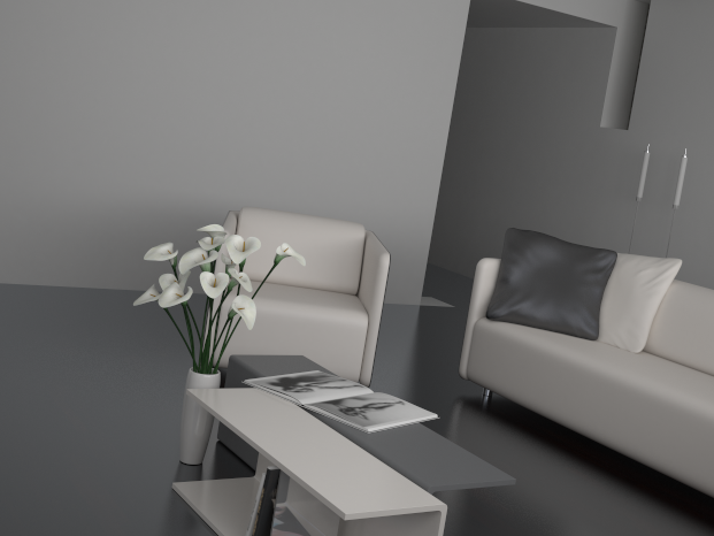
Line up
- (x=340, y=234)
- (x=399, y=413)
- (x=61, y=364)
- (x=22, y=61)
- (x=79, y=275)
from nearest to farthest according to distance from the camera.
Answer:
(x=399, y=413)
(x=61, y=364)
(x=340, y=234)
(x=22, y=61)
(x=79, y=275)

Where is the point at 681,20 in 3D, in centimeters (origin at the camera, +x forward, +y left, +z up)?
(707, -233, 178)

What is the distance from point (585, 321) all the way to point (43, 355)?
244 cm

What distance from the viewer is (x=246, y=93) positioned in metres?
6.29

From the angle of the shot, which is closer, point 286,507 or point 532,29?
point 286,507

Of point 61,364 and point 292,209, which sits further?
point 292,209

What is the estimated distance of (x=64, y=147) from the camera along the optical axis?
5840 mm

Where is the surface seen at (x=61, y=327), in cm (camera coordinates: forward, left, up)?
(504, 143, -28)

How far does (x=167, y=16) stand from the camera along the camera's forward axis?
5960mm

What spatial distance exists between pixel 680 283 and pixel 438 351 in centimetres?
156

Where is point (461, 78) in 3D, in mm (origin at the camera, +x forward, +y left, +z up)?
(9399, -984, 1781)

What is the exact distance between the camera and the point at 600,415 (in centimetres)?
417

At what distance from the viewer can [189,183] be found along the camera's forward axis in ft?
20.5

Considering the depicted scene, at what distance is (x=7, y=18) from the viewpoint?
18.2ft

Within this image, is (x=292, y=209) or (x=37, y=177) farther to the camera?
(x=292, y=209)

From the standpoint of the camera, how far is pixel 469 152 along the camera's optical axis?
9.22 meters

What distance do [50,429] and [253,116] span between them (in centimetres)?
316

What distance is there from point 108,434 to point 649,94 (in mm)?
5102

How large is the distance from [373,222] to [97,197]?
1.87m

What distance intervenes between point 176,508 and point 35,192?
10.6 ft

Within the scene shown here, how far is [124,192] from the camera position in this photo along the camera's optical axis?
19.9 ft

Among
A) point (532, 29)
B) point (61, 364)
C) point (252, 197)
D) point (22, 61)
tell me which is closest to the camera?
point (61, 364)

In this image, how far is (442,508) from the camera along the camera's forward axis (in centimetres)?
253
